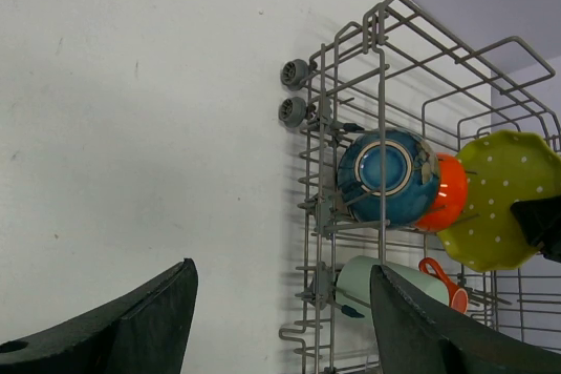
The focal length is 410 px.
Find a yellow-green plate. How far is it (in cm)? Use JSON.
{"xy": [515, 166], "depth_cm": 54.7}
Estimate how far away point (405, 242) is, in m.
0.62
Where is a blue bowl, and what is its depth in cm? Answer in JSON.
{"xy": [412, 166], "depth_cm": 43.2}
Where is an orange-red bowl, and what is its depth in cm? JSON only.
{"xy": [445, 209], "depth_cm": 51.9}
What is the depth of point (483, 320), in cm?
73.9
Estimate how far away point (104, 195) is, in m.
0.36
